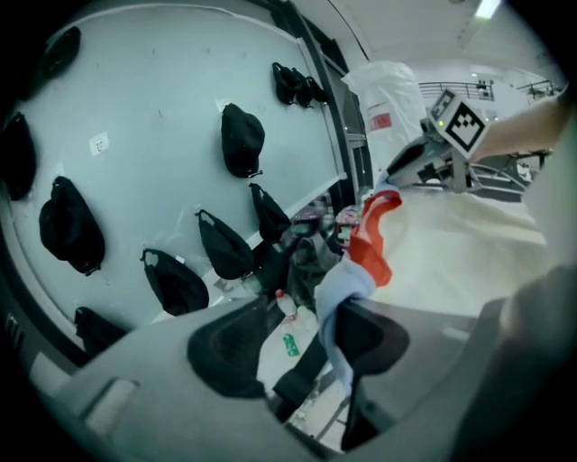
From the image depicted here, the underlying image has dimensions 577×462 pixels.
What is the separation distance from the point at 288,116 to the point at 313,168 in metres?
0.312

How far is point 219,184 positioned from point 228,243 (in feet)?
0.648

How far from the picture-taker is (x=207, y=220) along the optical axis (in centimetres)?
36.3

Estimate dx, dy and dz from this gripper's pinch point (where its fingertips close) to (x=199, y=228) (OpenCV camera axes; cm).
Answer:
(-28.5, -5.4, 24.3)

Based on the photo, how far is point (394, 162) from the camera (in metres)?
0.216

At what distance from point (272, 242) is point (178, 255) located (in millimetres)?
346

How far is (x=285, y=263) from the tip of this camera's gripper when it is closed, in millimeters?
617

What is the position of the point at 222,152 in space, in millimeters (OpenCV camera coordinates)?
(-237, -249, 383)

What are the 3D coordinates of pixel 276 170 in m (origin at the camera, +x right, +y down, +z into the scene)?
(-0.078, -0.252, 0.563)

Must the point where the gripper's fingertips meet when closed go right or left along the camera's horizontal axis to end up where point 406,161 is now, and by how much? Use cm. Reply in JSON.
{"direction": "right", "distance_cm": 19.9}

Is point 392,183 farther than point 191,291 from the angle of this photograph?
No

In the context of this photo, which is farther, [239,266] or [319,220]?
[319,220]

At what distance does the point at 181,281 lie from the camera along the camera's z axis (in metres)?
0.290

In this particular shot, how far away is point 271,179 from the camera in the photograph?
1.804ft

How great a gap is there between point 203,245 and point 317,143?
830mm

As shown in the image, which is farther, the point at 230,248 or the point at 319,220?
the point at 319,220

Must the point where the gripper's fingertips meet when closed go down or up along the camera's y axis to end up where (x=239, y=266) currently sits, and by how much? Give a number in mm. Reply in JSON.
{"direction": "down", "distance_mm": 58}

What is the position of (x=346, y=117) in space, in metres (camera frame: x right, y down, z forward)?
(0.485, -1.035, 1.015)

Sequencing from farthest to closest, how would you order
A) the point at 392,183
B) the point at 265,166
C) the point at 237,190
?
the point at 265,166 > the point at 237,190 > the point at 392,183

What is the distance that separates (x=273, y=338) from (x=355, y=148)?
1592 mm

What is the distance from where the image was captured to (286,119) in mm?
564

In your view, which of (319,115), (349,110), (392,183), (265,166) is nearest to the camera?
(392,183)

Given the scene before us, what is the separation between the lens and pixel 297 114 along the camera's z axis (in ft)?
2.004

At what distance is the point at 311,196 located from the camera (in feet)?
2.507

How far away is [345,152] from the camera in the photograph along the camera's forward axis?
88.1 cm

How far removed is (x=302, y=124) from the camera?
65.3cm

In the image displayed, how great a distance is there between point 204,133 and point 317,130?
70.0 cm
